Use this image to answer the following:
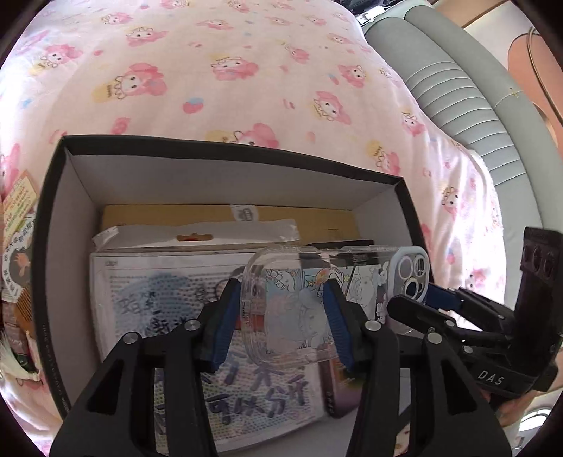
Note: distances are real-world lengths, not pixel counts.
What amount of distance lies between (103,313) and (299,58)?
20.36 inches

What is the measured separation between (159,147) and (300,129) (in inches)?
8.78

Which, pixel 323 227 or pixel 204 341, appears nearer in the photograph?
pixel 204 341

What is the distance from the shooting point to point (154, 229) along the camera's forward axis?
0.15 meters

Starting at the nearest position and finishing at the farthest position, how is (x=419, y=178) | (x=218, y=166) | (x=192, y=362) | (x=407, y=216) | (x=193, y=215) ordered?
1. (x=192, y=362)
2. (x=218, y=166)
3. (x=193, y=215)
4. (x=407, y=216)
5. (x=419, y=178)

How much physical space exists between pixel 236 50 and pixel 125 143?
0.34 meters

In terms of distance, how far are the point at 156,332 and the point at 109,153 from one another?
115 mm

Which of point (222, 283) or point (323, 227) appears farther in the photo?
point (323, 227)

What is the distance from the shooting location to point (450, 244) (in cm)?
31.5

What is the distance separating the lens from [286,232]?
7.83 inches

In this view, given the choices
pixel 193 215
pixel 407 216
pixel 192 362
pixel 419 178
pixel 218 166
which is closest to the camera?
pixel 192 362

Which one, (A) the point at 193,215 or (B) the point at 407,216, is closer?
(A) the point at 193,215

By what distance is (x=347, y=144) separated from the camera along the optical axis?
319mm

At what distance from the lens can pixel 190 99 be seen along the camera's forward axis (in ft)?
0.70

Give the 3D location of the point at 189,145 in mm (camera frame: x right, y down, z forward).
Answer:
(-50, -47, 106)

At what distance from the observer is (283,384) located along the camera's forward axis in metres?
0.14

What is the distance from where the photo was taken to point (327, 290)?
0.11 m

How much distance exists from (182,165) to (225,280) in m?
0.08

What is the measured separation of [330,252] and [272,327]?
5.6 cm

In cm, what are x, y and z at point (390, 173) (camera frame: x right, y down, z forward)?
(19.8, -10.2, 34.0)

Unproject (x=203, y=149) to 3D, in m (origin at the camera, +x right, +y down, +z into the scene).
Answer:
(-0.043, -0.046, 0.111)

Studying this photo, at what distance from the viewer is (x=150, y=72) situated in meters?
0.19

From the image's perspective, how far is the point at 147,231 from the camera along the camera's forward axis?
143mm
